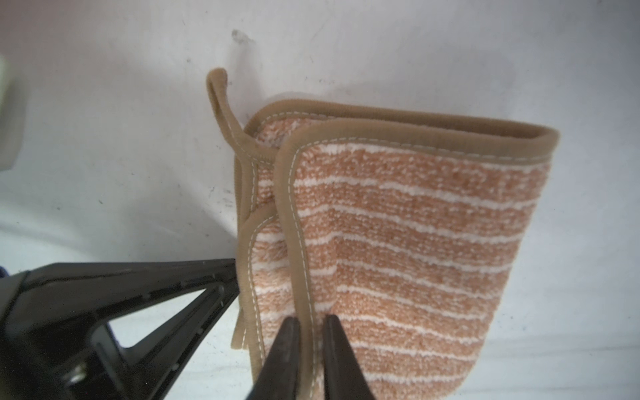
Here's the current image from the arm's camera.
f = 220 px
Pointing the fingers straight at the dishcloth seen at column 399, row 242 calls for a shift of 0.034 m to the right and 0.032 m up.
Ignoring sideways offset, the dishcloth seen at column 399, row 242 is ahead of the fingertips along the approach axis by 0.013 m.
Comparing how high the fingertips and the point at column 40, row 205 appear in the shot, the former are lower.
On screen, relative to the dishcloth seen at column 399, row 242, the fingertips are lower.
